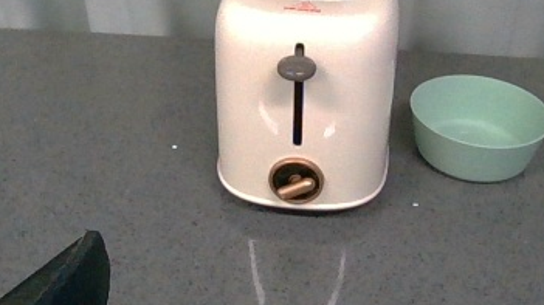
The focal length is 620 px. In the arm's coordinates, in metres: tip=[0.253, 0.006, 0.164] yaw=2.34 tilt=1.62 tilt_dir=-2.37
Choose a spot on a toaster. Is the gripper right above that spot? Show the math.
Toaster: at (304, 81)
Where the gripper would land: below the picture
Offset right in the picture ~ 0.000 m
Offset up in the picture ~ 0.289 m
Picture right, in the arm's axes = (cos(yaw), sin(yaw)) = (cos(2.34), sin(2.34)) = (-0.696, 0.718)
Picture up, in the arm's axes = (-sin(yaw), cos(yaw)) = (-0.718, -0.696)
Move = offset right * picture right + offset up * picture up = 0.000 * (-0.696, 0.718) + 0.289 * (-0.718, -0.696) = (-0.208, -0.201) m
New position = tip + move = (0.253, 0.006) + (-0.208, -0.201) = (0.045, -0.195) m
Length of the move = sqrt((-0.208)**2 + (-0.201)**2) = 0.289 m
Lined up (within 0.02 m)? 0.289 >= 0.02, so no
